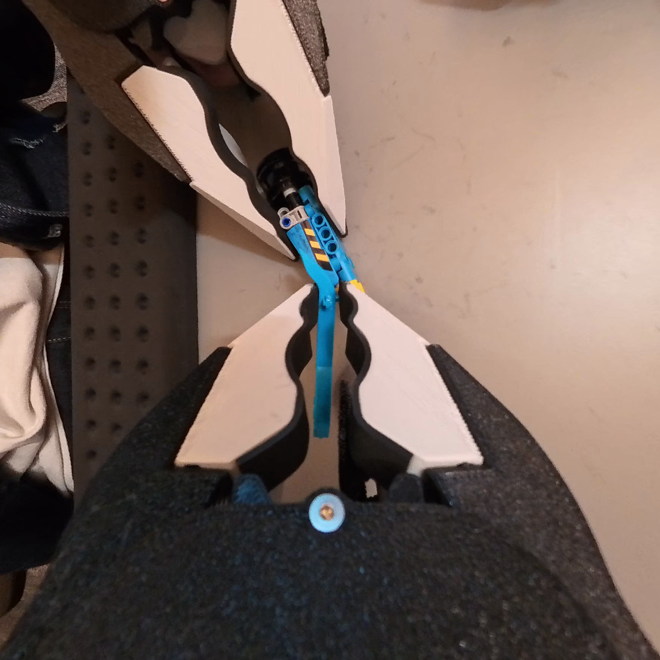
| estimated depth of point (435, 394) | 7.9 cm |
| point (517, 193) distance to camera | 15.2 cm |
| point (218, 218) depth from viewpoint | 20.2 cm |
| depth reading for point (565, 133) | 14.5 cm |
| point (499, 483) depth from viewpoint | 6.1 cm |
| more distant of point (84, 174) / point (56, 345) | point (56, 345) |
